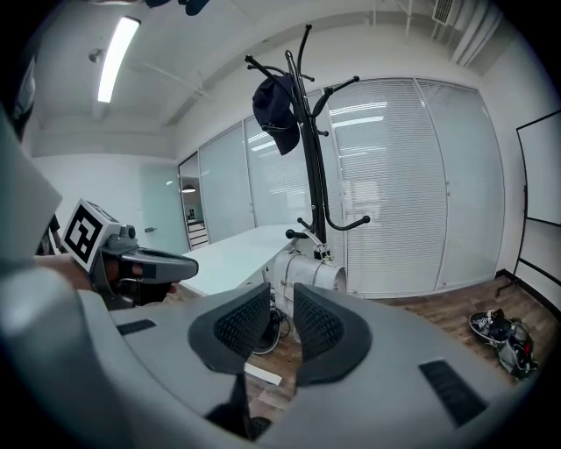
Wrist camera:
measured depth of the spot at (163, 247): 221.4 centimetres.
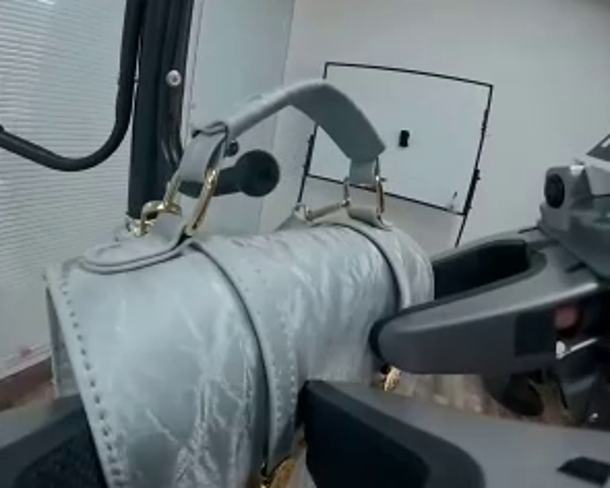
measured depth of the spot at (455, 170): 204.9 centimetres.
